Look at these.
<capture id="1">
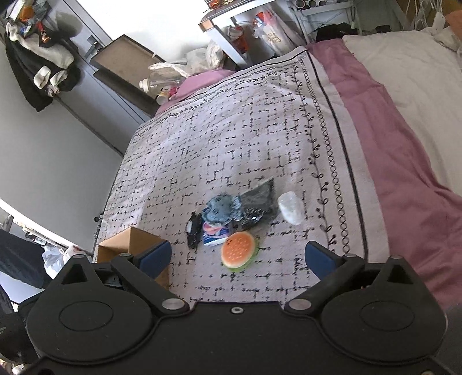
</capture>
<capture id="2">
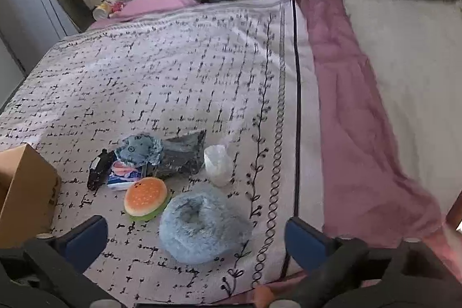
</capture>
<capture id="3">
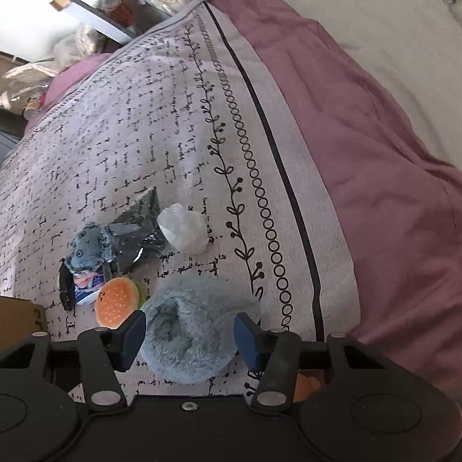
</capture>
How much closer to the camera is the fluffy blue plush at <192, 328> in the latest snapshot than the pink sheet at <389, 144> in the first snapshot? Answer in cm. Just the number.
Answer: 9.1
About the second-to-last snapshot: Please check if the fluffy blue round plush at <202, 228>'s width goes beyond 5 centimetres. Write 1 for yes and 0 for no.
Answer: 1
